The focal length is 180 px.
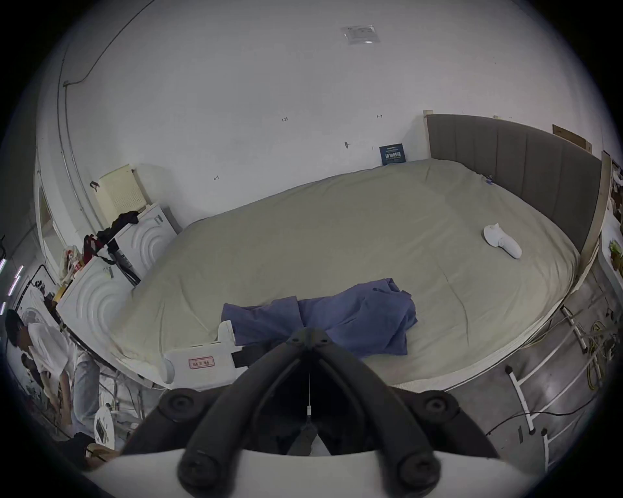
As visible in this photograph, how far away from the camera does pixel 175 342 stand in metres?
0.394

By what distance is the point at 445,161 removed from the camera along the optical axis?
2.596 ft

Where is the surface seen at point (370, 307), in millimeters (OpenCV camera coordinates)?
(94, 93, 279)

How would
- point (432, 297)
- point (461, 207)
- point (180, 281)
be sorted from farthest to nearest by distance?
point (180, 281)
point (461, 207)
point (432, 297)

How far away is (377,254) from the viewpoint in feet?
1.500

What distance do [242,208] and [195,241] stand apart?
40.0 cm

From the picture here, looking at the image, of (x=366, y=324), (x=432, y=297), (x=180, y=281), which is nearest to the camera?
(x=366, y=324)

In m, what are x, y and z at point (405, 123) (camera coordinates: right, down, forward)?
(0.634, -0.858, 0.955)

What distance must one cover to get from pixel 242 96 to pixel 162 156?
0.846 meters

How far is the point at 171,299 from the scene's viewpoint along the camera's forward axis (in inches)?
22.03

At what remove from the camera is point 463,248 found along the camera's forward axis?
1.202 feet

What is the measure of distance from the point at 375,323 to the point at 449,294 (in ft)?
0.619

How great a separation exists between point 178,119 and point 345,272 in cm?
157.1

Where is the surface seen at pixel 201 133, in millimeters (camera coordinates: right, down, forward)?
(-793, -837, 1008)

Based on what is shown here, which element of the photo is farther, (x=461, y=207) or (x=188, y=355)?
(x=461, y=207)

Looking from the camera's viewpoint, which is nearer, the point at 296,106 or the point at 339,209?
the point at 339,209

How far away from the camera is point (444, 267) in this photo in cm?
35.4

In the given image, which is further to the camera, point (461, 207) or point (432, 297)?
point (461, 207)

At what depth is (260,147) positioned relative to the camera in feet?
3.605

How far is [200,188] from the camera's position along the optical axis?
4.136ft

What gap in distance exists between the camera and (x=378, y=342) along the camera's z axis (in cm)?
24.6

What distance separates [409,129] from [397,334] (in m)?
1.324

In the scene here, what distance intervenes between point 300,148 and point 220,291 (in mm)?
1011
